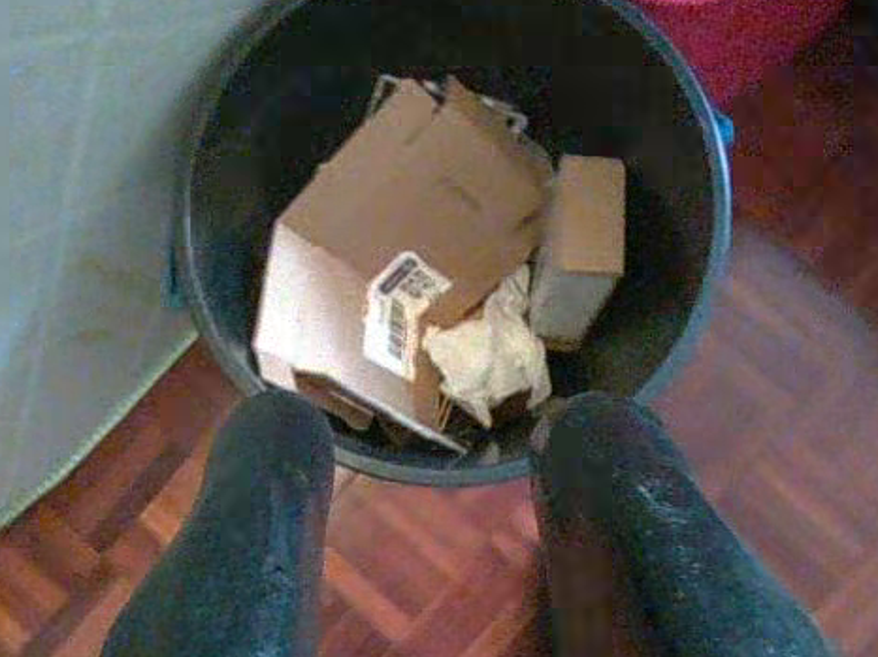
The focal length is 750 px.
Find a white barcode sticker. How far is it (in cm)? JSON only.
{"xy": [402, 292], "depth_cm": 42.8}
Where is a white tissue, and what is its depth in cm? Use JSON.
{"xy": [490, 358], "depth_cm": 41.5}
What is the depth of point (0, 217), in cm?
27.4
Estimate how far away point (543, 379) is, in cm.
41.9
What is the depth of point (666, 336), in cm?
36.2
